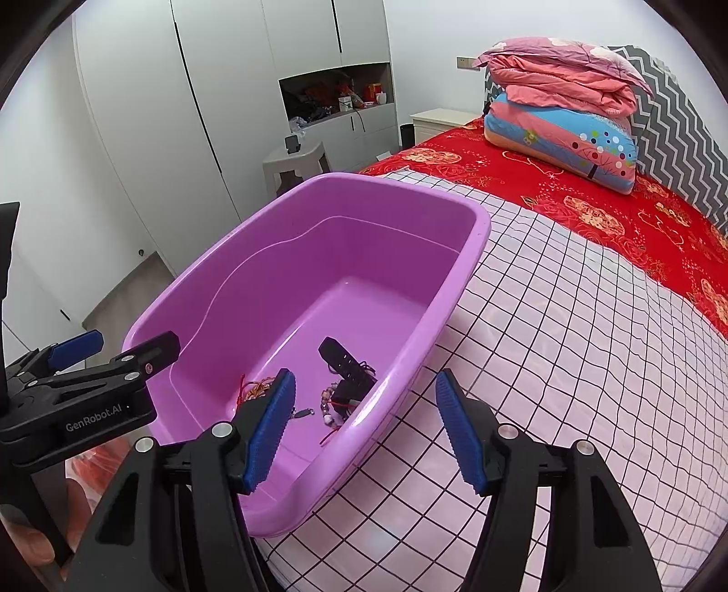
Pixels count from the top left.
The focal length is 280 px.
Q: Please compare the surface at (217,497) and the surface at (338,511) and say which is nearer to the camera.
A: surface at (217,497)
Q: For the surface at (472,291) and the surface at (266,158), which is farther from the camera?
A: surface at (266,158)
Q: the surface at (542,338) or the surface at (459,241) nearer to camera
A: surface at (459,241)
